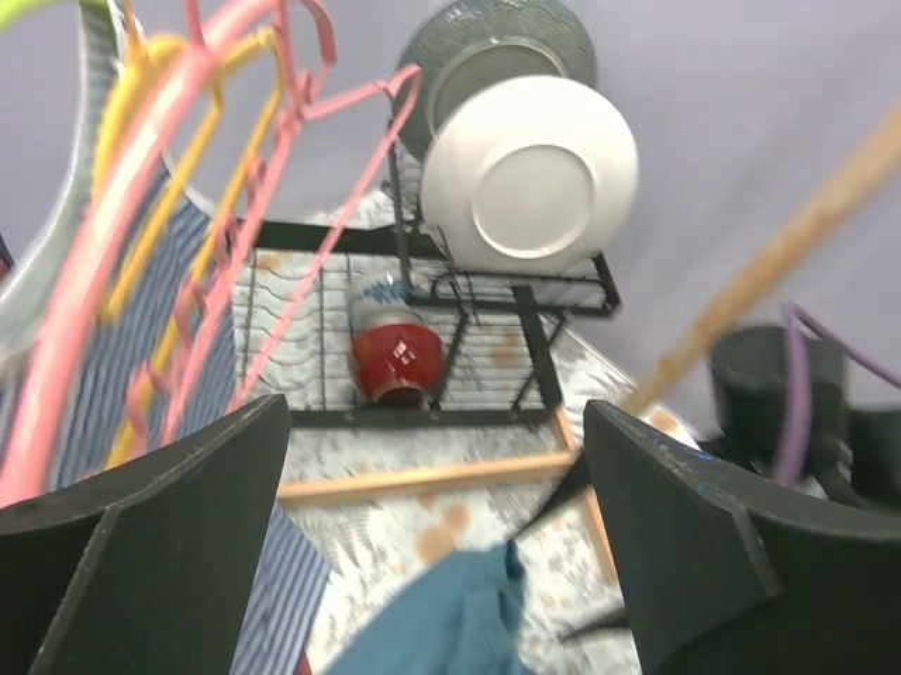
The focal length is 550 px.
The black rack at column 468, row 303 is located 0.335 meters from the end effector's fingertips.
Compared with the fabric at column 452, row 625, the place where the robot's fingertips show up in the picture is higher.
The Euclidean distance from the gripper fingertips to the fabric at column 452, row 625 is 0.445 meters.
